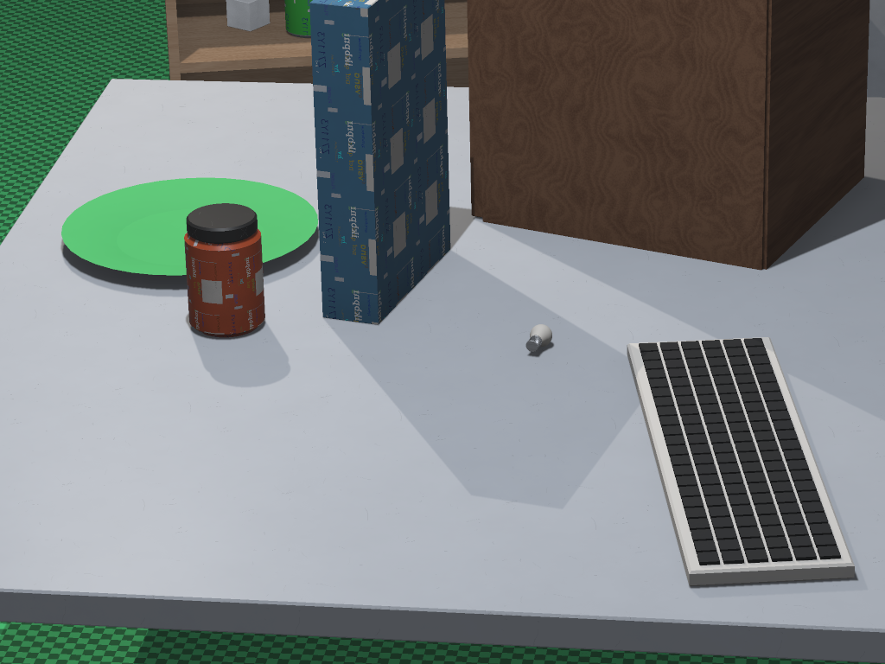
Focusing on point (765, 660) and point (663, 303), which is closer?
point (663, 303)

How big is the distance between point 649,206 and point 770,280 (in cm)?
14.4

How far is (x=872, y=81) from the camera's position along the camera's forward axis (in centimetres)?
460.6

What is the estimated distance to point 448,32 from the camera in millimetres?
4166

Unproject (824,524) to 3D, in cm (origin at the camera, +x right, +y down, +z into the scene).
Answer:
(30.4, 15.3, 256.5)

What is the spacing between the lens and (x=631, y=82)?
306.6 cm

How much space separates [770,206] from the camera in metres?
3.06

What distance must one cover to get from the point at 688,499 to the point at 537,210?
0.63m

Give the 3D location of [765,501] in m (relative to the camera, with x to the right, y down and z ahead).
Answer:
(0.261, 0.137, 2.604)

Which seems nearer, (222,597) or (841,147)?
(222,597)

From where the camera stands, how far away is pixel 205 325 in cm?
295.8

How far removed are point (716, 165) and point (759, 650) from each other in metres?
0.72

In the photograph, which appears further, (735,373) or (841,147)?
(841,147)

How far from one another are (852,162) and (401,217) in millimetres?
521

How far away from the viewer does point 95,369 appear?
114.42 inches

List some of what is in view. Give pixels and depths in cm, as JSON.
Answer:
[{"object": "box", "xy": [379, 150], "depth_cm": 292.7}, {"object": "bulb", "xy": [538, 337], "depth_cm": 291.1}]

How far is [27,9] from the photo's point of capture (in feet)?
18.93

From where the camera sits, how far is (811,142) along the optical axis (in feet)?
10.28
